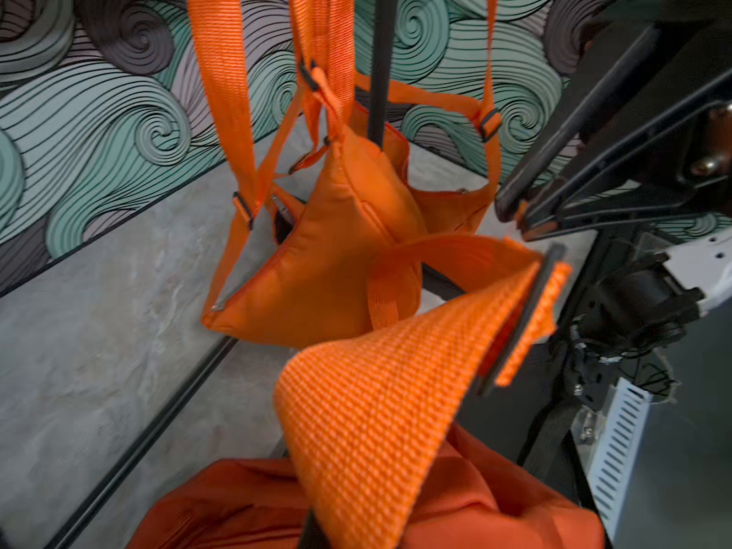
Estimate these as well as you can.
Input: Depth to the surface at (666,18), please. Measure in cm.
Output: 13.0
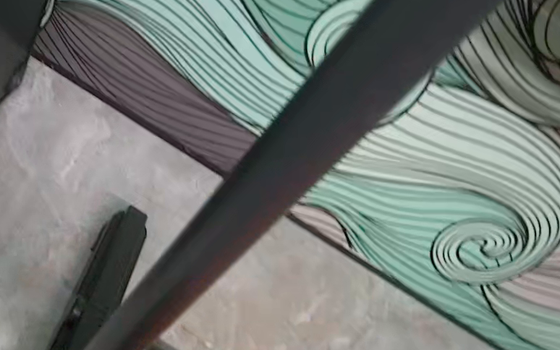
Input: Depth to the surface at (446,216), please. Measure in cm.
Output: 68.2
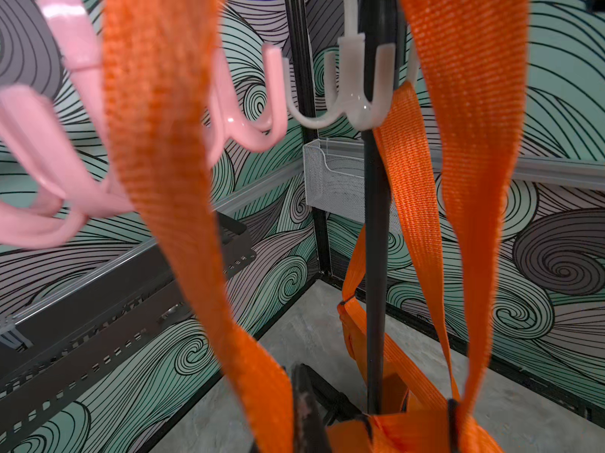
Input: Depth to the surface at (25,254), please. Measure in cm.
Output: 34.8
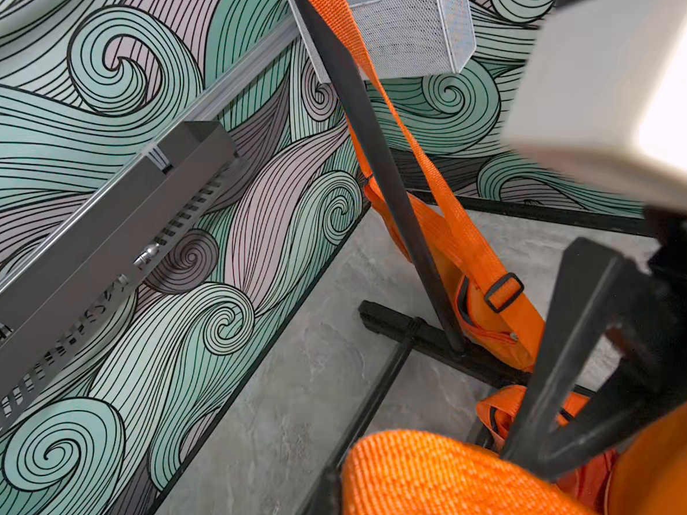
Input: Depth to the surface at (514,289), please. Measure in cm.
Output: 32.3
